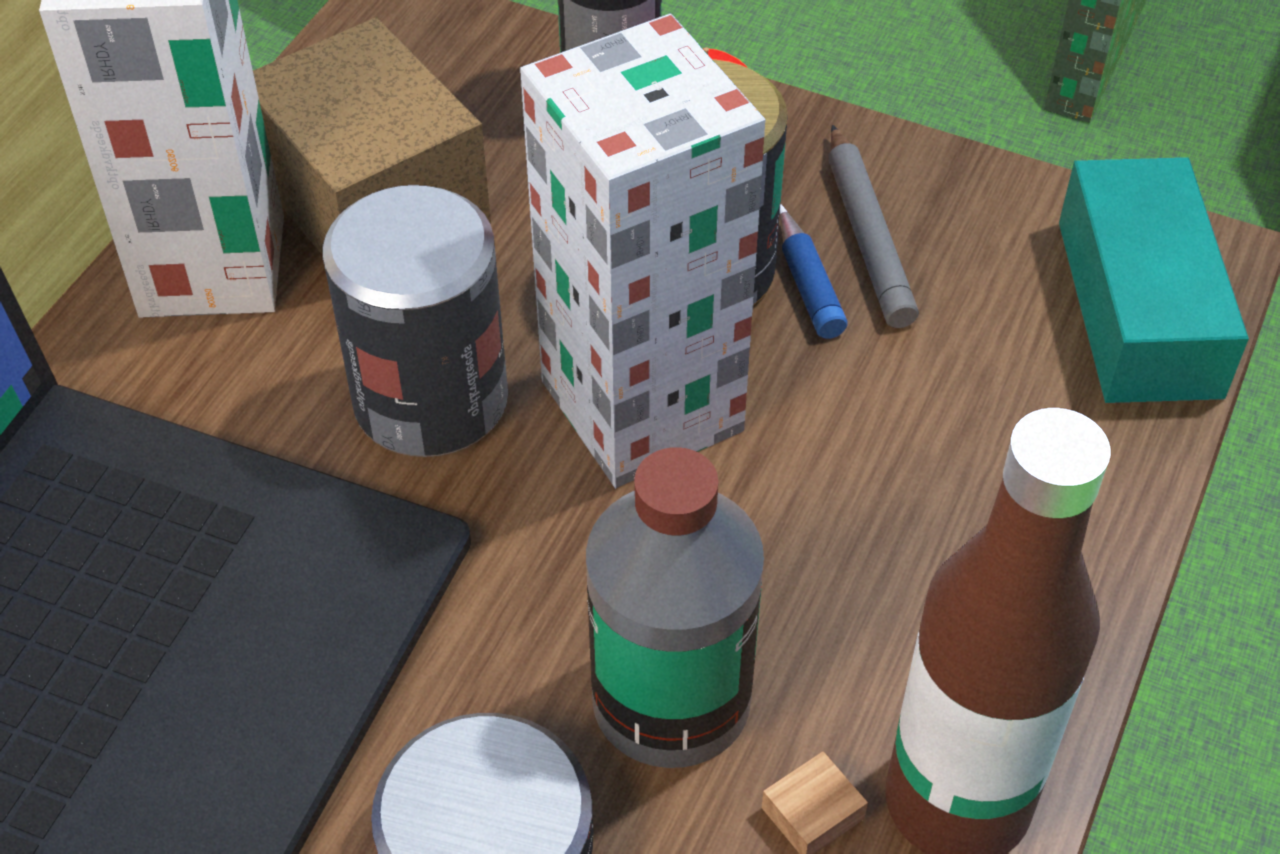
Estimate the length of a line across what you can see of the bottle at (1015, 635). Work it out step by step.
Physical size ≈ 5.9 cm
Edges: (922, 614), (1092, 653)
Size in pixels = sqrt((1092 - 922)^2 + (653 - 614)^2) = 174 px
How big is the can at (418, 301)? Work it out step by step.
Physical size ≈ 12.6 cm
Edges: (396, 187), (449, 453)
Size in pixels = sqrt((449 - 396)^2 + (453 - 187)^2) = 271 px
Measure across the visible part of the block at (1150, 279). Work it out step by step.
Physical size ≈ 7.1 cm
Edges: (1078, 298), (1222, 261)
Size in pixels = sqrt((1222 - 1078)^2 + (298 - 261)^2) = 149 px
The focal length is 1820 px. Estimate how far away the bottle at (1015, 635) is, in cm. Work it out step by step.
Depth = focal length * physical size / size in pixels = 1820 * 5.9 / 174 = 61.7 cm
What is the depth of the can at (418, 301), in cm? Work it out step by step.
Depth = focal length * physical size / size in pixels = 1820 * 12.6 / 271 = 84.6 cm
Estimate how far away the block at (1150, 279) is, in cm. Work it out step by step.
Depth = focal length * physical size / size in pixels = 1820 * 7.1 / 149 = 86.7 cm
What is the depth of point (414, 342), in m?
0.782
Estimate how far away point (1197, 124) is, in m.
2.383
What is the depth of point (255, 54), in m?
2.476
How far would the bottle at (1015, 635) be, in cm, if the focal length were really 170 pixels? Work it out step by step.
Depth = focal length * physical size / size in pixels = 170 * 5.9 / 174 = 5.8 cm
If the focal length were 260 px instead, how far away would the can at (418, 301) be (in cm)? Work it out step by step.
Depth = focal length * physical size / size in pixels = 260 * 12.6 / 271 = 12.1 cm
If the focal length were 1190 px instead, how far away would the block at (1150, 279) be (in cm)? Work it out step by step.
Depth = focal length * physical size / size in pixels = 1190 * 7.1 / 149 = 56.7 cm
